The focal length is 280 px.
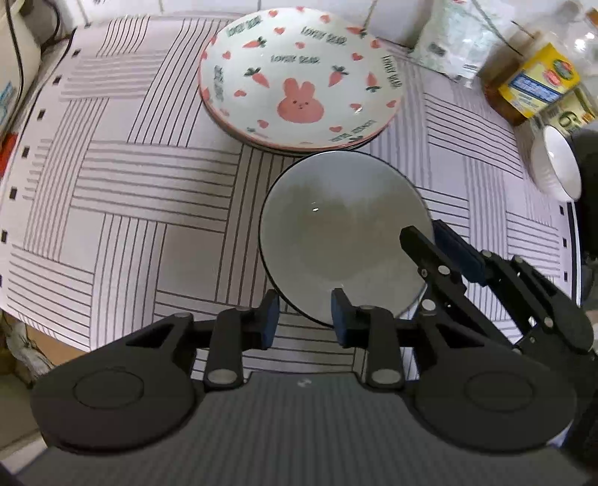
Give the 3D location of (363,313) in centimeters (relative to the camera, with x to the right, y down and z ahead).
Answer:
(2.2, 2.9, 9.7)

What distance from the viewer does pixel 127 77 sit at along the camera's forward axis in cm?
23.0

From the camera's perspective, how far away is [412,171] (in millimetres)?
265

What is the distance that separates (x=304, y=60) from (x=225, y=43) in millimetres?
82

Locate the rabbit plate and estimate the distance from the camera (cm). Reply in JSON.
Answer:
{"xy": [299, 94], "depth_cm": 24.4}

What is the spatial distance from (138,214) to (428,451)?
0.801ft

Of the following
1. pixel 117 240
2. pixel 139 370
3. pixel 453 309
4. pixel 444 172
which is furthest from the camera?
pixel 444 172

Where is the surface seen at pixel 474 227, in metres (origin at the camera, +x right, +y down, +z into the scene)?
(0.188, -0.005, 0.267)

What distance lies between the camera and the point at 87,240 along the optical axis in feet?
0.64

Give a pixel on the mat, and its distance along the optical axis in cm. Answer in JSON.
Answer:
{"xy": [131, 209], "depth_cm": 20.8}

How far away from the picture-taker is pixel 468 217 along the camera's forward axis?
268 mm

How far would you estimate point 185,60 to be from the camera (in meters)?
0.24

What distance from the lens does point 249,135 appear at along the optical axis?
7.93 inches

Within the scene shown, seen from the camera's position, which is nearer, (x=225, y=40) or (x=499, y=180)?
(x=225, y=40)

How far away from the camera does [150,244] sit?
0.21 metres

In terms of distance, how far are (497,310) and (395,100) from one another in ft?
0.82

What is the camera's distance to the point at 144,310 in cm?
19.4

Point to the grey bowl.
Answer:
(336, 232)

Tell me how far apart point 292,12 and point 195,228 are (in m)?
0.24

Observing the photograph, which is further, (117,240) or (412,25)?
(412,25)

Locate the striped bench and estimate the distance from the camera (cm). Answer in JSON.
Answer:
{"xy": [150, 187], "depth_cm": 21.4}
